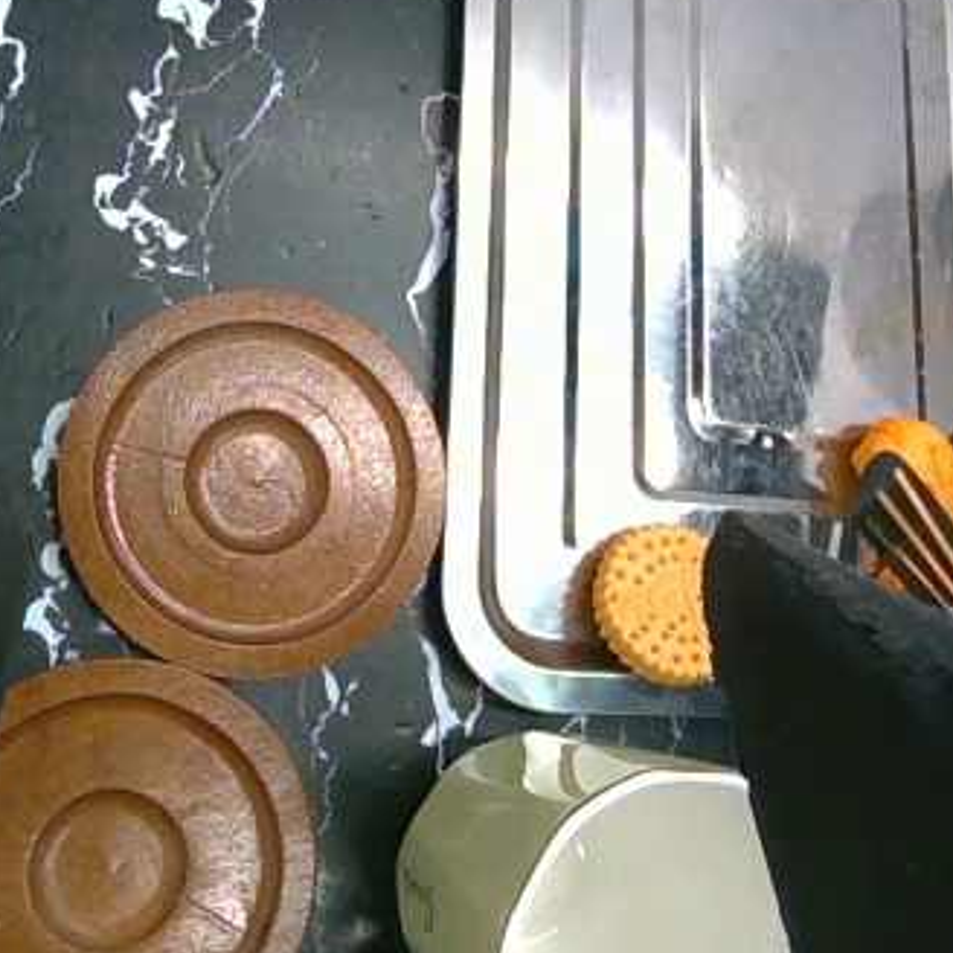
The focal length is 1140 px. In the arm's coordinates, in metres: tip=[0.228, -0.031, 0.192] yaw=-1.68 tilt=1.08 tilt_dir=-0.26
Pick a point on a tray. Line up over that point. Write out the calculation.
Tray: pixel (791, 47)
Going straight down, the gripper lands at: (208, 563)
Offset right in the image ≈ 0.199 m
Offset up in the image ≈ 0.182 m
Image right, in the arm's axes = (cos(yaw), sin(yaw)) = (cos(-1.68), sin(-1.68)) = (-0.109, -0.994)
Image up, in the arm's axes = (-sin(yaw), cos(yaw)) = (0.994, -0.109)
Move = offset right * image right + offset up * image up = 0.199 * (-0.109, -0.994) + 0.182 * (0.994, -0.109) = (0.159, -0.218) m
New position = tip + move = (0.228, -0.031) + (0.159, -0.218) = (0.387, -0.249) m
Length of the move = sqrt(0.159^2 + (-0.218)^2) = 0.270 m
Lined up before moving (within 0.02 m)? 0.270 >= 0.02, so no
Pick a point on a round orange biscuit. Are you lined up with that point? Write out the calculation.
Round orange biscuit: pixel (649, 576)
Going straight down, the gripper lands at: (208, 563)
Offset right in the image ≈ 0.129 m
Offset up in the image ≈ -0.003 m
Image right, in the arm's axes = (cos(yaw), sin(yaw)) = (cos(-1.68), sin(-1.68)) = (-0.109, -0.994)
Image up, in the arm's axes = (-sin(yaw), cos(yaw)) = (0.994, -0.109)
Move = offset right * image right + offset up * image up = 0.129 * (-0.109, -0.994) + (-0.003) * (0.994, -0.109) = (-0.017, -0.128) m
New position = tip + move = (0.228, -0.031) + (-0.017, -0.128) = (0.211, -0.159) m
Length of the move = sqrt((-0.017)^2 + (-0.128)^2) = 0.129 m
Lined up (within 0.02 m)? 0.129 >= 0.02, so no
